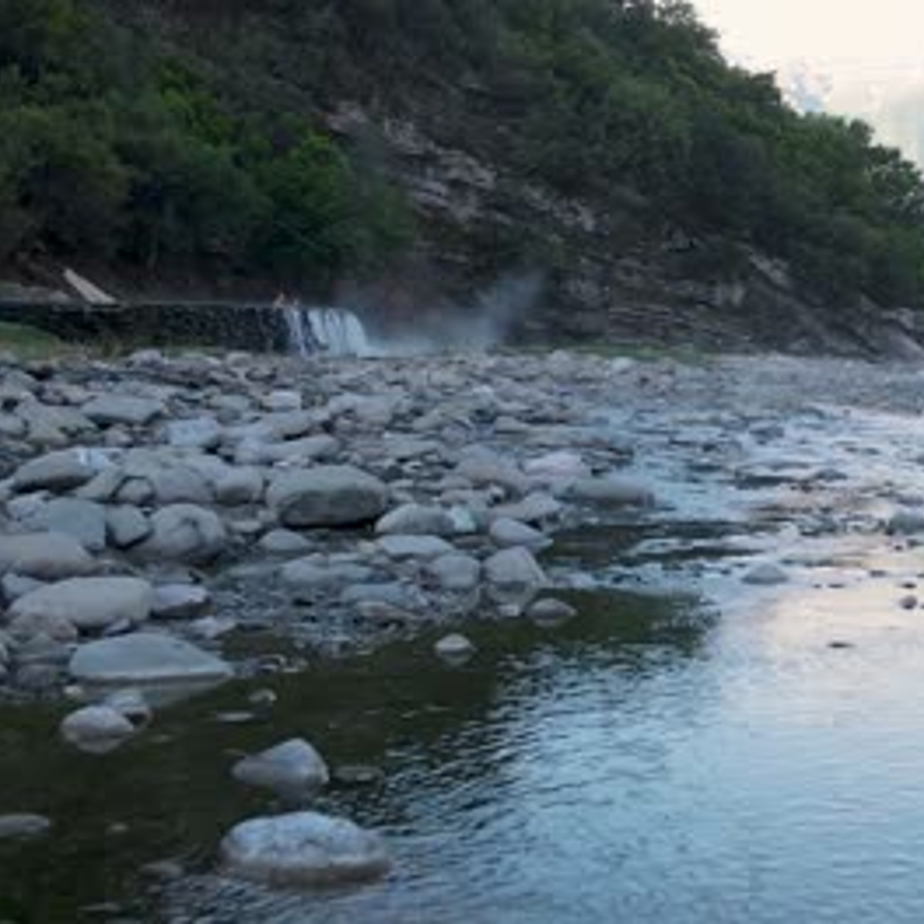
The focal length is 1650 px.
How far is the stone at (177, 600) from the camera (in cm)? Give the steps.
Edge pixels: (152, 600), (211, 600)
Real span ≈ 37.4 cm
Span in the image = 211 - 152 = 59 px
Distance from the camera = focal length × real span / span in the image = 1650 × 37.4 / 59 = 1045.9 cm
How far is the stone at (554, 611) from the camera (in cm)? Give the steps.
Edge pixels: (524, 611), (577, 611)
Real span ≈ 35.8 cm
Span in the image = 577 - 524 = 53 px
Distance from the camera = focal length × real span / span in the image = 1650 × 35.8 / 53 = 1114.5 cm
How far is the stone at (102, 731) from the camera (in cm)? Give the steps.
Edge pixels: (59, 728), (136, 728)
Real span ≈ 37.4 cm
Span in the image = 136 - 59 = 77 px
Distance from the camera = focal length × real span / span in the image = 1650 × 37.4 / 77 = 801.4 cm
